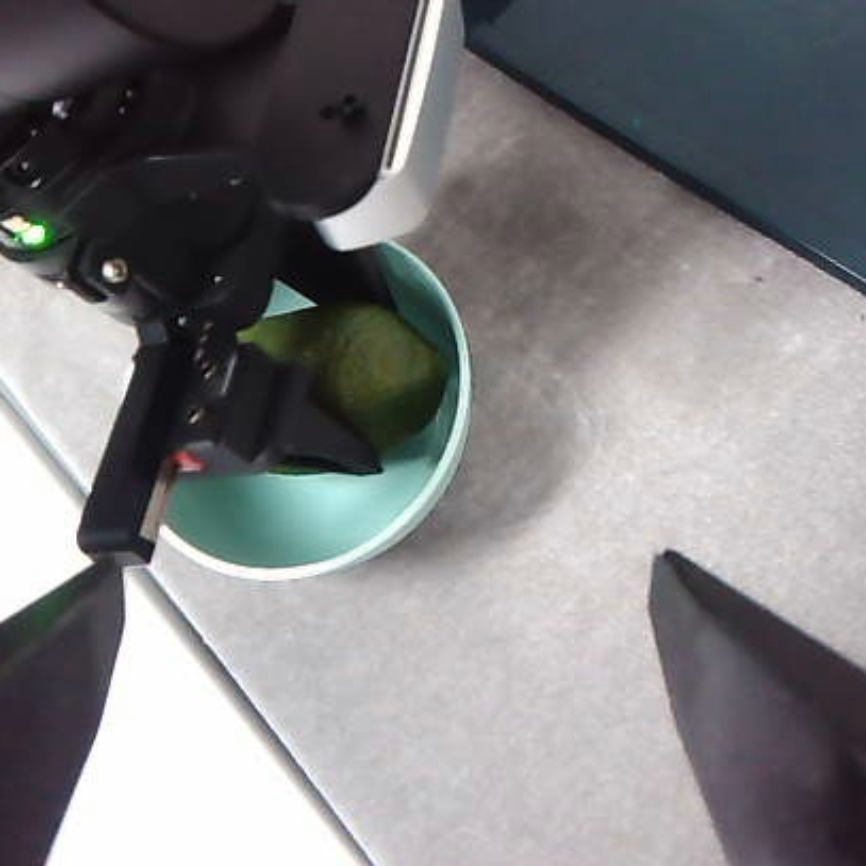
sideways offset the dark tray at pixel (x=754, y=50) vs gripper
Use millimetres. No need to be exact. right: 136 mm
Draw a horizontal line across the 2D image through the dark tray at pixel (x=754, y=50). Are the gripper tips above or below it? below
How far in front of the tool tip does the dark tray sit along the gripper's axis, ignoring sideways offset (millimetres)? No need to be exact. 271 mm
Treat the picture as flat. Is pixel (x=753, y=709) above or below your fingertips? below
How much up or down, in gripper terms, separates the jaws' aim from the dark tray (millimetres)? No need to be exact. up: 48 mm
